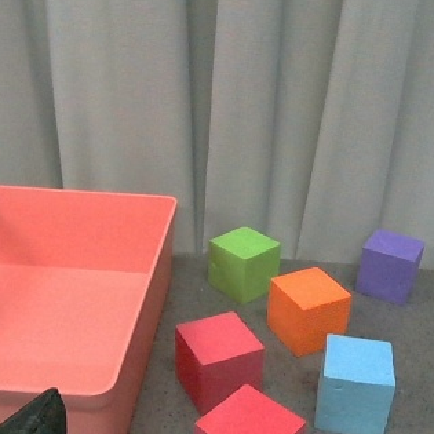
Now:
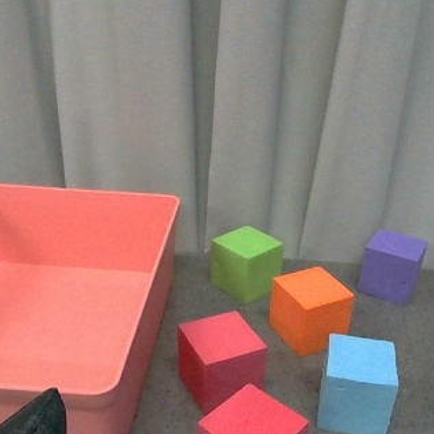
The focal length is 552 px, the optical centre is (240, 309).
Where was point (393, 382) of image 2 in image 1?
[390, 382]
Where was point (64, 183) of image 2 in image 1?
[61, 185]
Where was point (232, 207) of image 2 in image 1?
[229, 208]
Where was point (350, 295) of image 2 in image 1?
[348, 296]
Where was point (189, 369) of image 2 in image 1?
[186, 370]
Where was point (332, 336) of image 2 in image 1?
[330, 337]
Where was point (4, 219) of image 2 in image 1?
[2, 221]
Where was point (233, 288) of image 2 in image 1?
[231, 289]
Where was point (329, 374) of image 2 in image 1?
[327, 374]
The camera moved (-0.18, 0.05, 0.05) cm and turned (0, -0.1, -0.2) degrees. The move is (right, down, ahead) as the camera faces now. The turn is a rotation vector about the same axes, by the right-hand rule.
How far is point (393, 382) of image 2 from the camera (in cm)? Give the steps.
Same point in image 1: (390, 382)
Lens distortion: small
Corrected for the turn = (390, 382) rotated by (0, 0.1, 0.2) degrees = (391, 383)
Disparity in x = 391 - 393 = -2 px, too small to triangulate
Depth by eye ≈ 44.0 cm
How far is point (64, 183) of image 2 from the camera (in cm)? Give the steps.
Same point in image 1: (61, 185)
Lens distortion: small
Corrected for the turn = (61, 185) rotated by (0, 0.1, 0.2) degrees = (62, 184)
Disparity in x = 62 - 64 = -2 px, too small to triangulate
Depth by eye ≈ 71.8 cm
